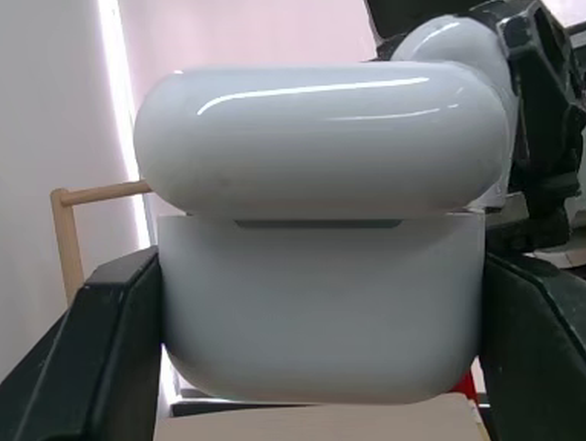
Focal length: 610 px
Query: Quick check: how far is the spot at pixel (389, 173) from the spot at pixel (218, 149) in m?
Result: 0.022
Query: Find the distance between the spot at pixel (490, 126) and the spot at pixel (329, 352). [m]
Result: 0.039
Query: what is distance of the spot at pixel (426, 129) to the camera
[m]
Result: 0.076
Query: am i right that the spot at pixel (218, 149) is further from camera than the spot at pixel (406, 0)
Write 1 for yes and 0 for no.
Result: 0
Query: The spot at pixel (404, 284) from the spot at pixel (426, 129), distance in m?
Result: 0.024
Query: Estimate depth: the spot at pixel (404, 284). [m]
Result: 0.088
